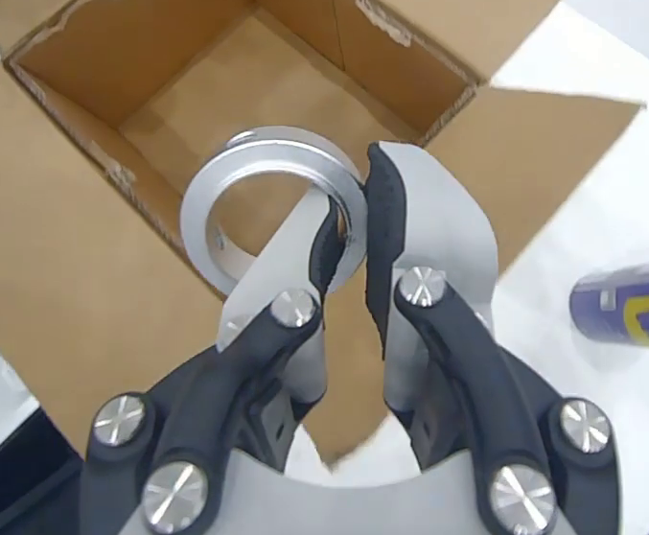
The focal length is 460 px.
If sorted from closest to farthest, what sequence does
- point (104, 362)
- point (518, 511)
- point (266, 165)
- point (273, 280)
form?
point (518, 511), point (273, 280), point (266, 165), point (104, 362)

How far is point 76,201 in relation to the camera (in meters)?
0.325

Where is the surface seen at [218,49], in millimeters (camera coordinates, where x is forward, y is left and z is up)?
(496, 127, 245)

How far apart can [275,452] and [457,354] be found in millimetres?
37

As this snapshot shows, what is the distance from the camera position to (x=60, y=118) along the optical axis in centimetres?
34.8

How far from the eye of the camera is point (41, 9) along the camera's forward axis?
356 mm

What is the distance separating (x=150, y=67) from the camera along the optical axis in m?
0.466

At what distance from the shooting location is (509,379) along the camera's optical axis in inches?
2.93

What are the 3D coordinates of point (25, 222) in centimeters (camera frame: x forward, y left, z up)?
(32.6, 20.7, 3.1)

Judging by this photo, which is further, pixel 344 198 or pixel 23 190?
pixel 23 190

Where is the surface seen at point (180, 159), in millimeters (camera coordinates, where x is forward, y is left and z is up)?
(490, 157, 114)

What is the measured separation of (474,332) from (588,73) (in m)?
0.493

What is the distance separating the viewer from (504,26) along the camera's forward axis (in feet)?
0.944

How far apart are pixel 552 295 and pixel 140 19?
18.68 inches

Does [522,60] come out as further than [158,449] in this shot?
Yes

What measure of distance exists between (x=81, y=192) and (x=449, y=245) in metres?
0.309

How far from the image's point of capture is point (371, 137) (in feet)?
1.515

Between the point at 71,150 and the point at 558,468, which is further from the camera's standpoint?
the point at 71,150

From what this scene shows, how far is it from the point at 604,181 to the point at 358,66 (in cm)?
27.8

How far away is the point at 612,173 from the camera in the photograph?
1.404 ft

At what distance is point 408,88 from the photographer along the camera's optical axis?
1.268 ft

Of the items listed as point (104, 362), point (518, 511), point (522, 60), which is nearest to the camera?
point (518, 511)

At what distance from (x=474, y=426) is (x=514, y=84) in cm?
47.5
